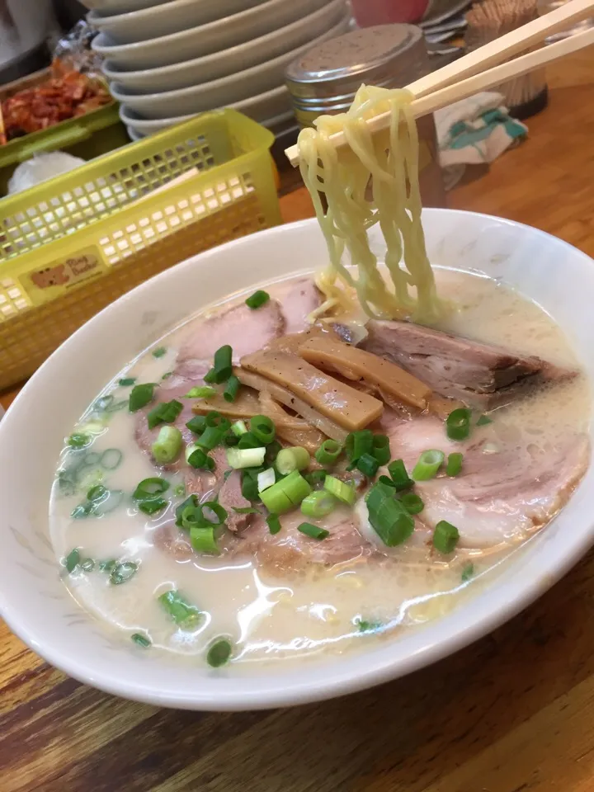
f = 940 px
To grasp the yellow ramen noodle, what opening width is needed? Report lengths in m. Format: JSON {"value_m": 0.045}
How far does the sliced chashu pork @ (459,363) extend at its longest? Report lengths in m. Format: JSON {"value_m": 0.088}
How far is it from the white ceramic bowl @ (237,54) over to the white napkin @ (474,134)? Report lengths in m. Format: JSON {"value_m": 0.163}
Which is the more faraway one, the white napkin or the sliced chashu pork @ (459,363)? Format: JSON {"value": "white napkin"}
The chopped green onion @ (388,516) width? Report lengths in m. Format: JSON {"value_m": 0.014}
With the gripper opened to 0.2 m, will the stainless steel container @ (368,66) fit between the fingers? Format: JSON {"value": true}
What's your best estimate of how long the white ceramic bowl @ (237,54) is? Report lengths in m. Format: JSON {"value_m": 0.159}
